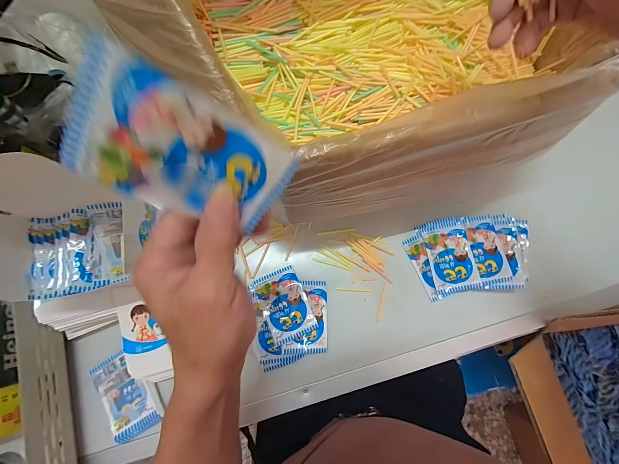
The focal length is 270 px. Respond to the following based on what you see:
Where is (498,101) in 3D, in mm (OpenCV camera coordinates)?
(172, -118, 246)

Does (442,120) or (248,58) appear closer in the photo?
(442,120)

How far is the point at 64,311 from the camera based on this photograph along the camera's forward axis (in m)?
0.370

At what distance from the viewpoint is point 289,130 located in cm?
34.0

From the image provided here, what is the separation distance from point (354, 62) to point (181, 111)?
318 mm

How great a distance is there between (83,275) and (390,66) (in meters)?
0.455

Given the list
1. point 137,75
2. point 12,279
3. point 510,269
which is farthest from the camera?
point 510,269

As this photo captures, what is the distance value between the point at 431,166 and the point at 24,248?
0.474 metres

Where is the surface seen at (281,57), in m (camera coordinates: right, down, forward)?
(-0.037, -0.232, 0.358)

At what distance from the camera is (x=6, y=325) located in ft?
1.155

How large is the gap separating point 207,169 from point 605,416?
2.491 feet

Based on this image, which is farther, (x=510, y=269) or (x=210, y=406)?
(x=510, y=269)

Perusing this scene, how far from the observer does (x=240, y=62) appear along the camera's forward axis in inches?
14.30

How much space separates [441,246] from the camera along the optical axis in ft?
1.366

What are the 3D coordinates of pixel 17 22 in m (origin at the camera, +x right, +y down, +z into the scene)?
(-0.437, -0.313, 0.401)

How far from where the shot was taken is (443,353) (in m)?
0.393

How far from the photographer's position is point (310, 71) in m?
0.360

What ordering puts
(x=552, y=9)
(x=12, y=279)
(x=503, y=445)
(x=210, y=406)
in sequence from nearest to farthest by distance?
(x=210, y=406)
(x=552, y=9)
(x=12, y=279)
(x=503, y=445)

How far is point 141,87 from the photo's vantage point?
0.377 ft

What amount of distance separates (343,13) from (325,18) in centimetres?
2.7

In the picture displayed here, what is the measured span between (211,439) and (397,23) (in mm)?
497

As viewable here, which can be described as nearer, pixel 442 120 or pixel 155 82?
pixel 155 82

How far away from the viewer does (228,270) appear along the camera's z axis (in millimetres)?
161
